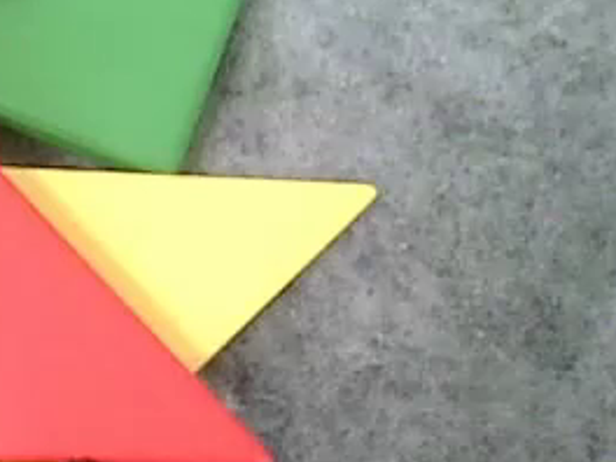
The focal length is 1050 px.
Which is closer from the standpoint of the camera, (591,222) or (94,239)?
(94,239)

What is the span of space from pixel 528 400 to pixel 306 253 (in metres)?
0.040

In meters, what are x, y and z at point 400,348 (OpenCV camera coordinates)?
(0.013, 0.017, 0.149)

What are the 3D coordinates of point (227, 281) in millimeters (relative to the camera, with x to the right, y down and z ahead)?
(-10, 6, 134)

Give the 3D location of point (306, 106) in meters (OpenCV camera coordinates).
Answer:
(0.000, -0.018, 0.153)

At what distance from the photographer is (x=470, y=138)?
15.8 cm

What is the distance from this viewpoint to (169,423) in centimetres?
12.0

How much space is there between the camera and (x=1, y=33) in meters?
0.134

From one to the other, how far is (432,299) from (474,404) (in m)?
0.016

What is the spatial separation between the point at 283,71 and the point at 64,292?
0.050 meters

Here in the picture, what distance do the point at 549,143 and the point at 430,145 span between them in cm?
1.8

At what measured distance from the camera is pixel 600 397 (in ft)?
0.509

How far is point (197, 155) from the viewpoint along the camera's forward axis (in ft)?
0.481

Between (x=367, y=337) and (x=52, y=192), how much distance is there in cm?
4.8

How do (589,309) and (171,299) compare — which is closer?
(171,299)

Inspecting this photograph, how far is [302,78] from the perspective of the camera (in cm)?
15.3

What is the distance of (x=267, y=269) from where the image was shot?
135mm

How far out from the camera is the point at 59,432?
11.6 cm

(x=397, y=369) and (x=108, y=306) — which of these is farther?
(x=397, y=369)

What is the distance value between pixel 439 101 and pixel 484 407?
0.044 m

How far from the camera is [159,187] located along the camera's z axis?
13.4 cm
